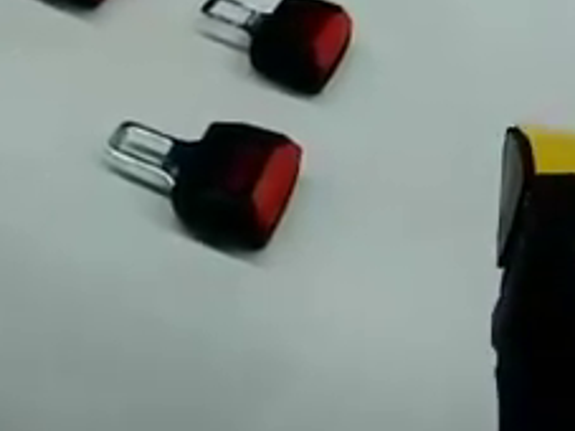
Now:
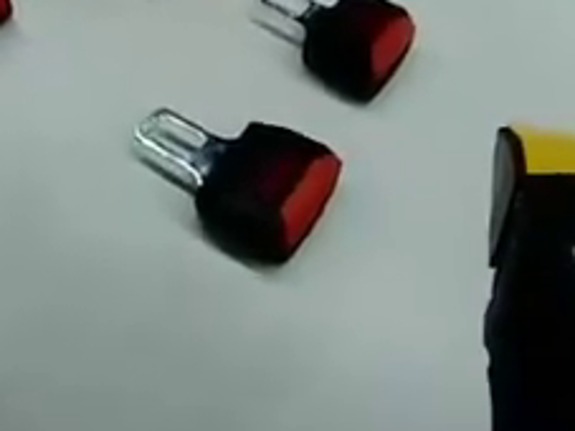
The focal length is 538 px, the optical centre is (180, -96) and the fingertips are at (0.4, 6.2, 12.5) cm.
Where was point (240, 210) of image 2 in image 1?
[214, 203]
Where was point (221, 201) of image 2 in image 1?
[195, 198]
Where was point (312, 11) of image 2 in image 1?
[254, 18]
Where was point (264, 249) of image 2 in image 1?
[241, 237]
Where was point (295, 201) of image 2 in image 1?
[263, 190]
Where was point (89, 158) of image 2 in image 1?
[63, 174]
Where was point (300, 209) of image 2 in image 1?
[269, 197]
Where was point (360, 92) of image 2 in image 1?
[309, 86]
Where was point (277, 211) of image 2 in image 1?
[248, 200]
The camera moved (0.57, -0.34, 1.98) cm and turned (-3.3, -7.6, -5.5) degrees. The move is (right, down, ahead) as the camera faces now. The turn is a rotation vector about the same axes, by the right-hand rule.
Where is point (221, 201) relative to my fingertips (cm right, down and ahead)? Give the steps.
Same point in image 1: (195, 198)
Lens distortion: large, but it has little effect on this depth
Corrected for the turn = (195, 198) rotated by (3.3, 7.6, 5.5) degrees = (239, 165)
Shift in y = 165 - 201 = -36 px
Pixels from centre = 165 - (-96) = 261 px
Depth = (focal length * move down - pixels from centre * move ahead) / shift = (538 * (-0.34) - 261 * 1.98) / (-36) = (-182.92 - 516.78) / (-36) = -699.7 / (-36) = 19.4 cm
Right of the camera: about 1.7 cm
Down from the camera: about 12.1 cm
Offset = (right, down, depth) - fingertips = (1.7, 12.1, 19.4) - (0.4, 6.2, 12.5) = (1.3, 5.9, 6.9) cm
Between the fingers? no
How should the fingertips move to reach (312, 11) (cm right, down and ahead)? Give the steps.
Same point in image 1: (254, 18)
Lens distortion: too large to triangulate
Depth: about 30.1 cm
Right of the camera: about 7.7 cm
Down from the camera: about 6.2 cm
Offset = (right, down, depth) - fingertips = (7.7, 6.2, 30.1) - (0.4, 6.2, 12.5) = (7.3, 0.0, 17.6) cm
Between the fingers? no
